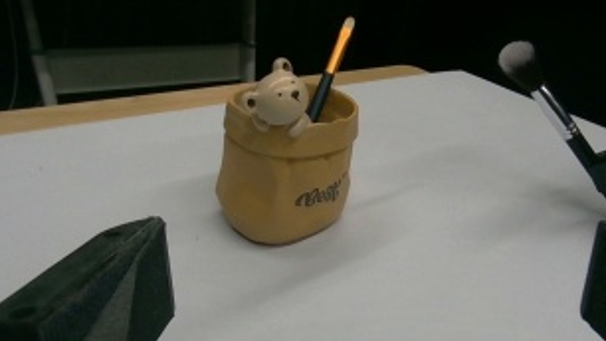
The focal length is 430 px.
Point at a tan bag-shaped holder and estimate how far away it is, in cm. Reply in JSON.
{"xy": [282, 171], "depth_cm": 23.4}
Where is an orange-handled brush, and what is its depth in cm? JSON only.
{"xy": [331, 64], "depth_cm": 27.4}
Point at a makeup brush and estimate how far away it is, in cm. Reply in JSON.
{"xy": [549, 104], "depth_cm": 31.2}
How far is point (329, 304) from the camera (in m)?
0.23
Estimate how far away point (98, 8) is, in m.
1.41
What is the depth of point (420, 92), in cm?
55.5
